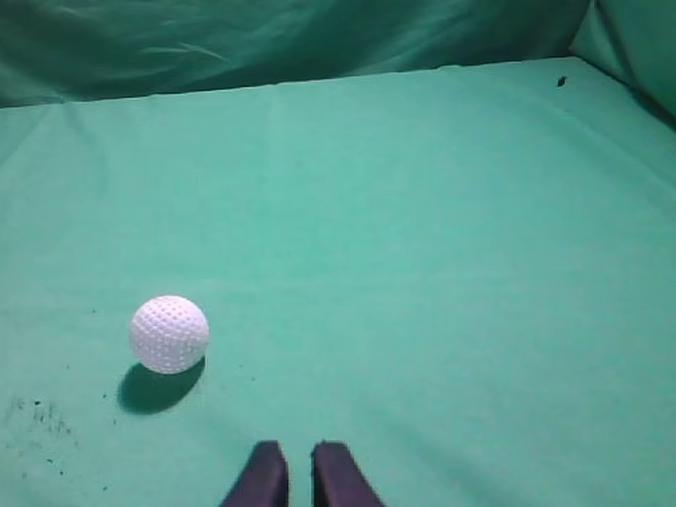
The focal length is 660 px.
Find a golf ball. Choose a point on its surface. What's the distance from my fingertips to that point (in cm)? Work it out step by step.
Where the fingertips would meet: at (293, 435), depth ≈ 12.1 cm
Golf ball: at (169, 334), depth ≈ 32.5 cm
Ahead = object depth - fingertip depth = 32.5 - 12.1 = 20.4 cm
Right of the fingertips ≈ -6.3 cm
Down from the fingertips ≈ -0.7 cm
Distance = √(ahead² + right² + down²) = √(20.4² + (-6.3)² + (-0.7)²) = 21.4 cm
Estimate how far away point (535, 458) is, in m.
0.282
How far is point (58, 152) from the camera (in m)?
0.602
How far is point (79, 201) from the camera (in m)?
0.519
